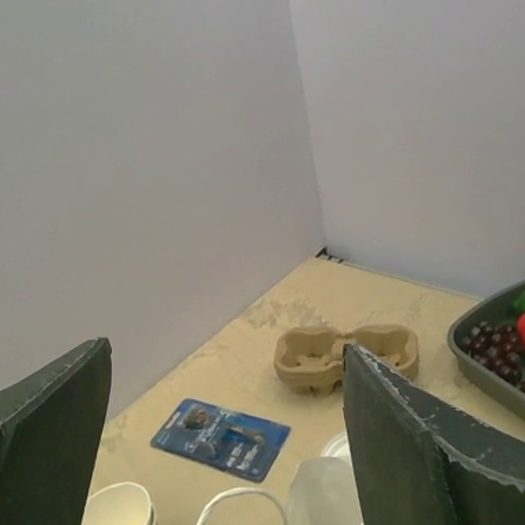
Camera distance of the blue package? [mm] The depth is 787 mm.
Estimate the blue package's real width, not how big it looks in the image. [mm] Looks like 87 mm.
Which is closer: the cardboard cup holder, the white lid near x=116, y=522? Closer: the white lid
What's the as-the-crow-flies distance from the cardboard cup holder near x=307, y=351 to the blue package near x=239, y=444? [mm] Straight line: 185 mm.
